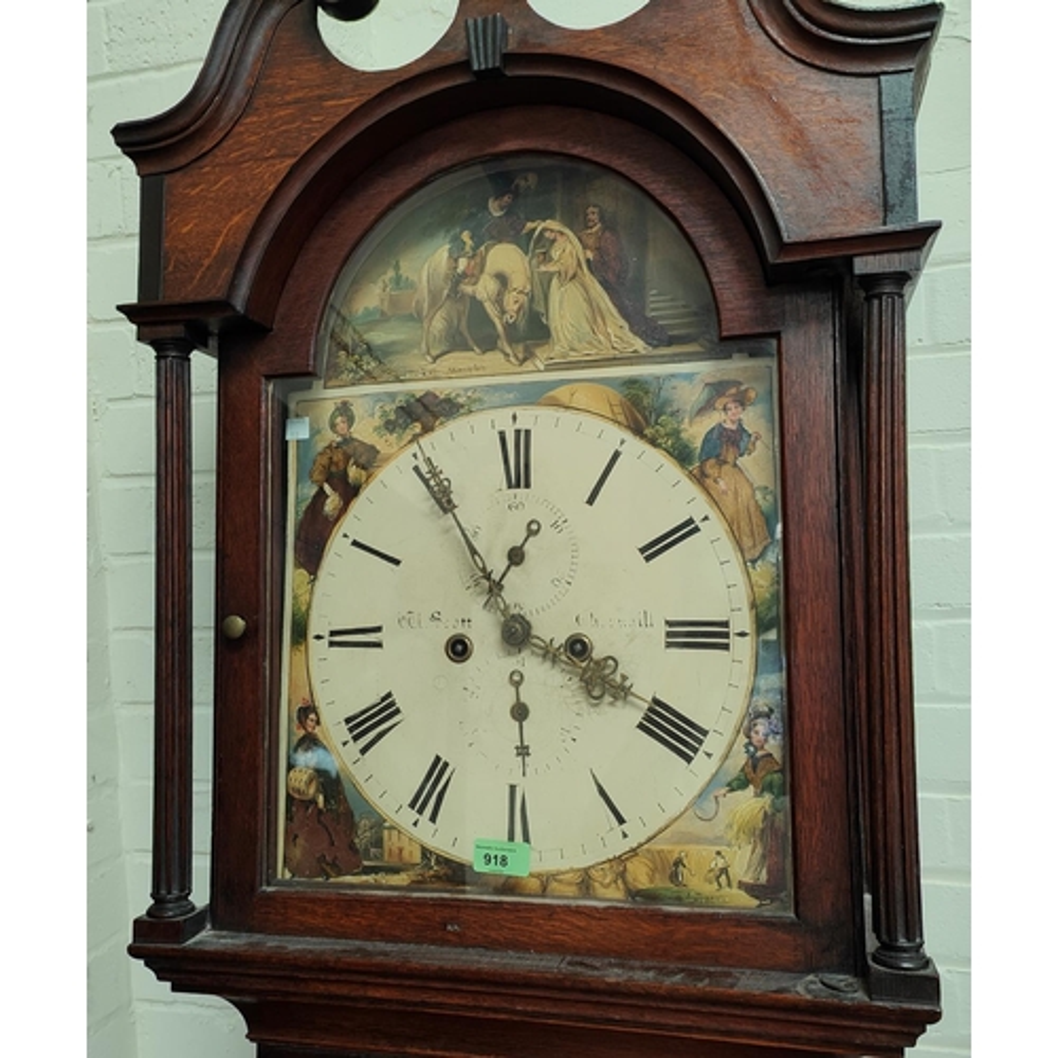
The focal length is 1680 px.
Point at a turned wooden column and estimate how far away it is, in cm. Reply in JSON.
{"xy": [887, 623], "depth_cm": 108.3}
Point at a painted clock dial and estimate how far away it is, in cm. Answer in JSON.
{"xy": [532, 640], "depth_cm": 118.1}
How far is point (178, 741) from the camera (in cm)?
121.1
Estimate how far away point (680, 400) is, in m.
1.168
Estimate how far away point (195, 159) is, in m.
1.219
